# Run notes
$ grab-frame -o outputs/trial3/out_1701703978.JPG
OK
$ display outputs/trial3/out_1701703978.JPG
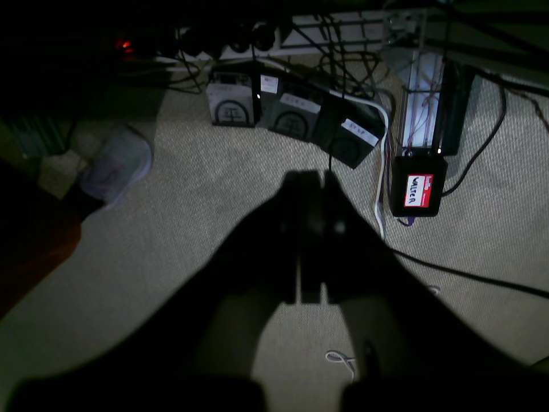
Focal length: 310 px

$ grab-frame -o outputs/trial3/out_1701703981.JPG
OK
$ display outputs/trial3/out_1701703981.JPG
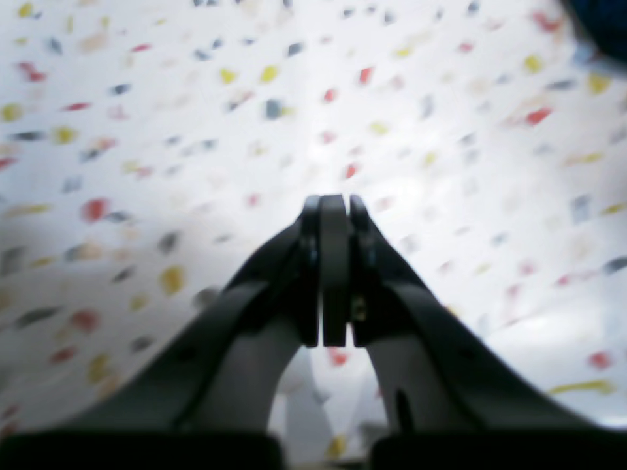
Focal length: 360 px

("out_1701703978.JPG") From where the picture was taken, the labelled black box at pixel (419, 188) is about 591 mm away.
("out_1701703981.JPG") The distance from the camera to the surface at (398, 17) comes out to 213 mm.
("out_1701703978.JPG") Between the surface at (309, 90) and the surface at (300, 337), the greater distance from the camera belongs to the surface at (300, 337).
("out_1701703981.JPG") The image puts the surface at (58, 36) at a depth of 229 mm.
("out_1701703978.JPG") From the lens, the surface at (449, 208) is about 711 mm away.
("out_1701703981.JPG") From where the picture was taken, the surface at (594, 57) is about 196 mm away.
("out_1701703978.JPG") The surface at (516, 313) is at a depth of 823 mm.
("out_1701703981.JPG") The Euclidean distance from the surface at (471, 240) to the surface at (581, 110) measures 99 mm.
